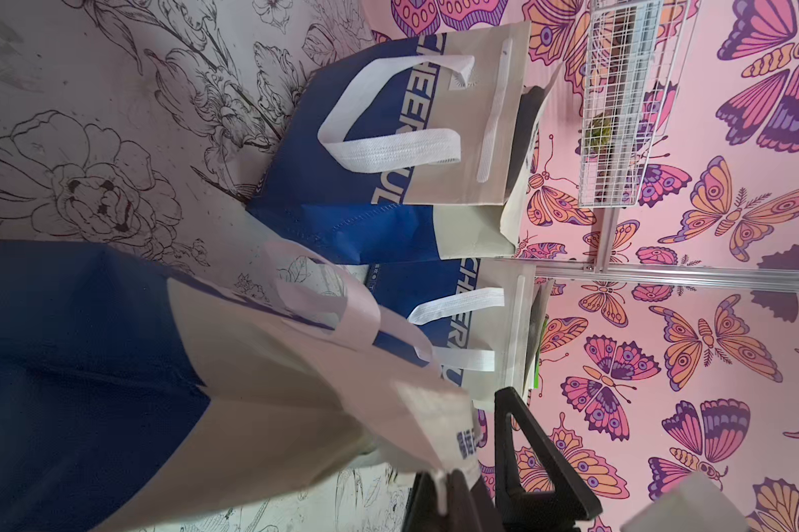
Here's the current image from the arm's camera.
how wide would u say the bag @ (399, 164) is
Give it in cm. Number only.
26.2

